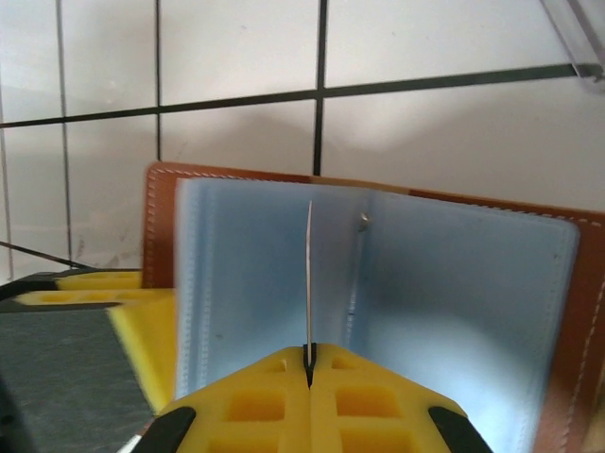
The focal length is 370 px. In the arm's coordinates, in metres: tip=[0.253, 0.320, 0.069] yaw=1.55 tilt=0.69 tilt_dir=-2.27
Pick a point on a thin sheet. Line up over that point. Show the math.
Thin sheet: pixel (309, 274)
Where the gripper would land: (377, 323)
Error right in the picture ≈ -0.013 m
Error up in the picture ≈ 0.020 m
Picture right, in the arm's axes = (cos(yaw), sin(yaw)) = (cos(1.55), sin(1.55)) = (0.021, 1.000)
Picture up, in the arm's axes = (-sin(yaw), cos(yaw)) = (-1.000, 0.021)
Move = error right · picture right + error up · picture up = -0.013 · (0.021, 1.000) + 0.020 · (-1.000, 0.021) = (-0.020, -0.013) m
New position = tip + move = (0.253, 0.320) + (-0.020, -0.013) = (0.233, 0.307) m
Distance to move = √((-0.020)² + (-0.013)²) = 0.024 m
Already lined up (within 0.02 m)? 0.024 ≥ 0.02, so no
